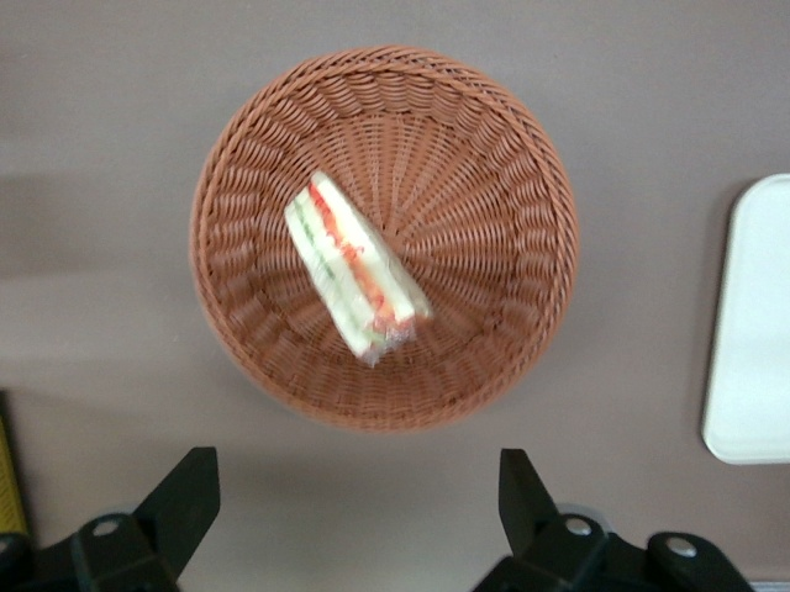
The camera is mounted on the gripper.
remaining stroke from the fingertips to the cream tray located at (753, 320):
26.1 centimeters
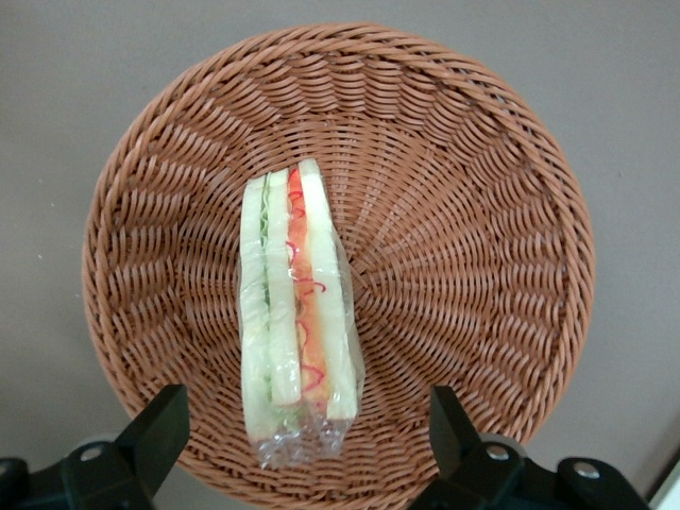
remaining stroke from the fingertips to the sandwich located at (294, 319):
2.8 centimeters
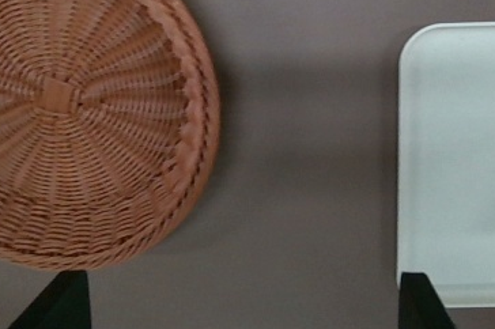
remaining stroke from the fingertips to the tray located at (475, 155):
29.6 centimeters
